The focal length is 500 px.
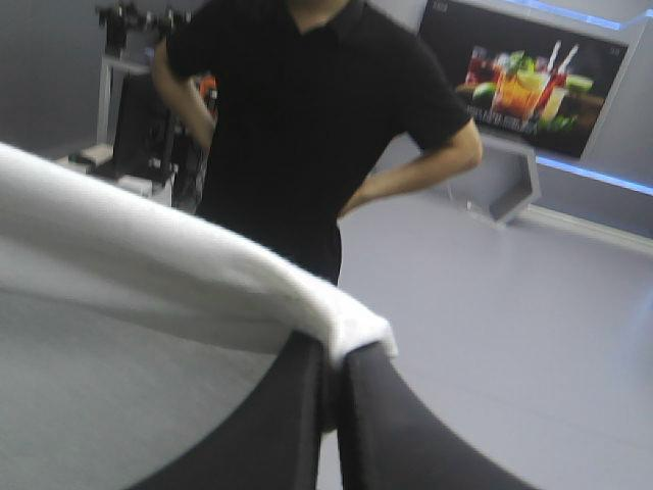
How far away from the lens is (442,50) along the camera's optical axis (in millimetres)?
3352

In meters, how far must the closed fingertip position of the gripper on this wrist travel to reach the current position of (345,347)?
0.021

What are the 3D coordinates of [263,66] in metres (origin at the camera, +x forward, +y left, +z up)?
(0.861, 0.104, 0.263)

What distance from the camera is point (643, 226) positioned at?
384.2 centimetres

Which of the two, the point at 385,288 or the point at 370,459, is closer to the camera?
the point at 370,459

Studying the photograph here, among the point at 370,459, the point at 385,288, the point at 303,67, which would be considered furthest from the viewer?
the point at 385,288

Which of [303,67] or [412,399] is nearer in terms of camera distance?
[412,399]

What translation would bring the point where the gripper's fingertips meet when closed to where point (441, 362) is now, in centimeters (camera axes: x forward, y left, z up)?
(236.5, -56.9, -66.4)

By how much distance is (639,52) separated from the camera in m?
3.341

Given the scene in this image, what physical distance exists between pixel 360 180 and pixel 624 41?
3134mm

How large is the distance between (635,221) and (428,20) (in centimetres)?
218.1

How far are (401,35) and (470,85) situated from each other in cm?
274.2

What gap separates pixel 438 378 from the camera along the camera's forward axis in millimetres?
2373

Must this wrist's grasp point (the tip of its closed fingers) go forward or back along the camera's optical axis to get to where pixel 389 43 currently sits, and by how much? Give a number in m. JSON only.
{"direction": "forward", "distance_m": 0.729}

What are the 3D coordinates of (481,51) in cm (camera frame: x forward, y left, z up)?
(332.8, -102.2, 111.3)

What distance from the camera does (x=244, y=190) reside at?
0.960 metres

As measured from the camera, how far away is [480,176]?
3.785 metres

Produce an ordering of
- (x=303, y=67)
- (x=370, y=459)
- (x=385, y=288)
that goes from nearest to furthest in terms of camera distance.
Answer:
(x=370, y=459)
(x=303, y=67)
(x=385, y=288)

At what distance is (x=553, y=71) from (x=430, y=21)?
87.5 cm

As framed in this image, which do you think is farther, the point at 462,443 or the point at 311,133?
the point at 311,133

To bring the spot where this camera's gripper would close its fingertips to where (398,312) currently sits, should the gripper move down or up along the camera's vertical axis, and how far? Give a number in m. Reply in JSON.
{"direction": "down", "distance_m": 0.473}

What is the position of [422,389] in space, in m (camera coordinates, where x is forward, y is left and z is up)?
(2.283, -0.441, -0.758)

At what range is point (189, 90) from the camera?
1.031 meters

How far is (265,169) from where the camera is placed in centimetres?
92.7

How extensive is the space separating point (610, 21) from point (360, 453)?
3855 mm

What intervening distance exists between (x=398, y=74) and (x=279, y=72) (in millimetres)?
202

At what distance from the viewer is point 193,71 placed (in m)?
0.979
